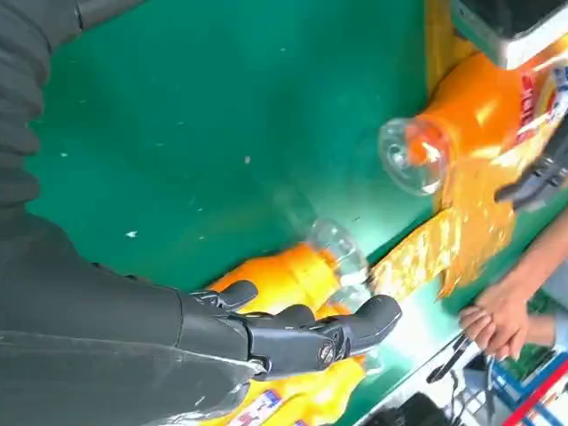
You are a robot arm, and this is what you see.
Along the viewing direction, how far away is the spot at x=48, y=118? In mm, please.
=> 191 millimetres.
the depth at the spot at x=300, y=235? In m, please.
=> 0.347 metres.
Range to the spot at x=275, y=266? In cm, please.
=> 30.3 centimetres.
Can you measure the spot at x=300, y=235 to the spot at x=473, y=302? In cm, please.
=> 55.7 centimetres.
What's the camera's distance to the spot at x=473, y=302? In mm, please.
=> 741 millimetres.
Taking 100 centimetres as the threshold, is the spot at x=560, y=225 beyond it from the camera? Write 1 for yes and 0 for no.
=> 0
